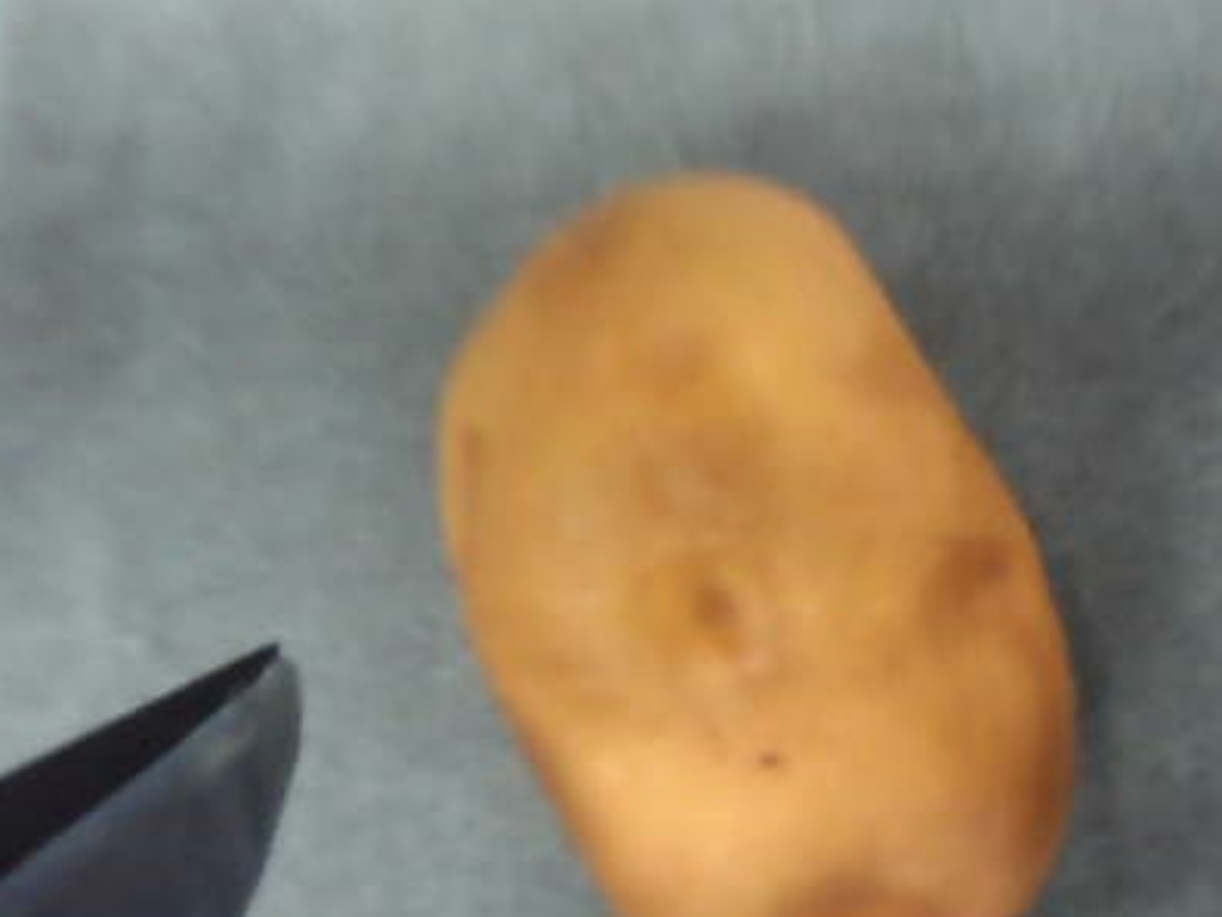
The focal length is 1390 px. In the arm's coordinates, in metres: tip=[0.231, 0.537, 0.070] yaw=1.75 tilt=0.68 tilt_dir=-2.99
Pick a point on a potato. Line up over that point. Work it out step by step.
Potato: pixel (751, 588)
Spot straight below the gripper: (801, 680)
Error right in the picture ≈ -0.005 m
Error up in the picture ≈ 0.008 m
Picture right, in the arm's axes = (cos(yaw), sin(yaw)) = (cos(1.75), sin(1.75)) = (-0.178, 0.984)
Picture up, in the arm's axes = (-sin(yaw), cos(yaw)) = (-0.984, -0.178)
Move = error right * picture right + error up * picture up = -0.005 * (-0.178, 0.984) + 0.008 * (-0.984, -0.178) = (-0.007, -0.006) m
Target = tip + move = (0.231, 0.537) + (-0.007, -0.006) = (0.224, 0.531) m
Length of the move = sqrt((-0.007)^2 + (-0.006)^2) = 0.009 m
Lined up already (within 0.02 m)? 0.009 < 0.02, so yes
